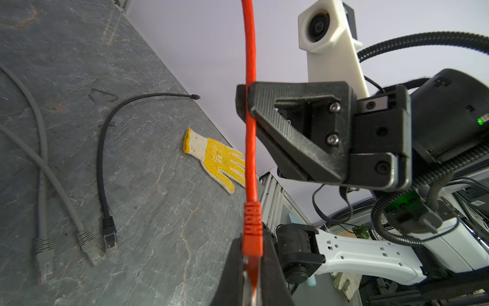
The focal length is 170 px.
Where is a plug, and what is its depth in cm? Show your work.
Location: (94, 253)
Edge pixels: (80, 231), (99, 263)
Size in pixels = sqrt((99 - 80)^2 + (263 - 231)^2) = 37 px
Real size: about 4.3 cm
Depth = focal length * real size / size in pixels = 170 * 4.3 / 37 = 19.8 cm
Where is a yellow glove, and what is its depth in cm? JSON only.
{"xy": [221, 161], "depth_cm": 47.1}
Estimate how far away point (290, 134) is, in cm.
9.6
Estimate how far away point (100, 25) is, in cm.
41.2
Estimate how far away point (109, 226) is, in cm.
22.8
